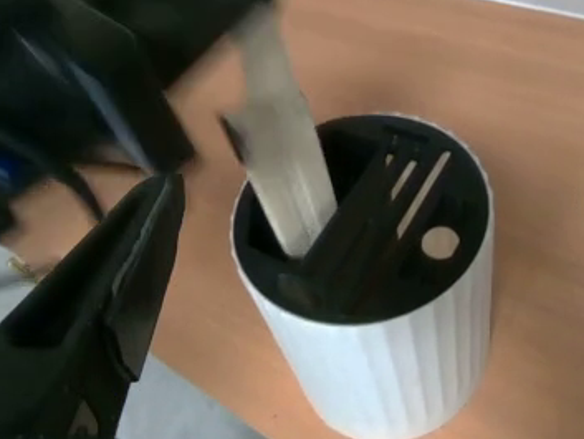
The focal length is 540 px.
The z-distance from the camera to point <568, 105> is 23 in.
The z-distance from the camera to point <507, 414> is 16 in.
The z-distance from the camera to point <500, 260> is 19 in.
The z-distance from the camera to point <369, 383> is 12 in.
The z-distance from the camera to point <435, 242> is 11 in.
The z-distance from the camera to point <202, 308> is 21 in.
